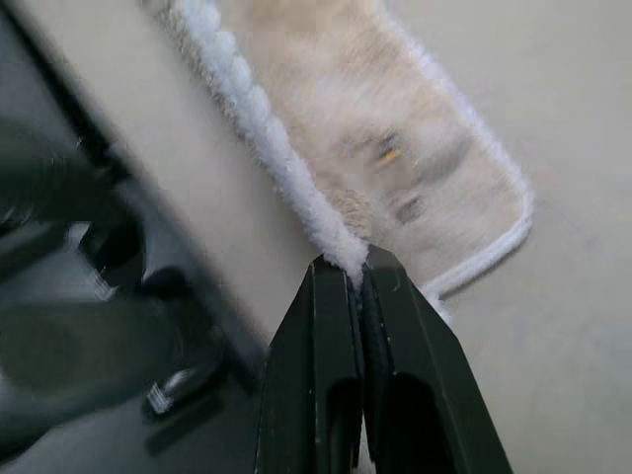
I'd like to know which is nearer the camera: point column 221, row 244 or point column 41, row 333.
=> point column 221, row 244
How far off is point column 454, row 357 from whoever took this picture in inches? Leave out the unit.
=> 2.5
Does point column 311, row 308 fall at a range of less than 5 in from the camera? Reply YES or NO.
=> YES
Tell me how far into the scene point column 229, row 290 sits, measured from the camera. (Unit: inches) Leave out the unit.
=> 7.0
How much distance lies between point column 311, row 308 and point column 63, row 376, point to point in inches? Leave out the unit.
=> 12.4
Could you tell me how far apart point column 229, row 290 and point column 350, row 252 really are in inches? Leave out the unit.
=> 4.3
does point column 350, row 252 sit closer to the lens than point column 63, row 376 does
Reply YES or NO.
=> YES
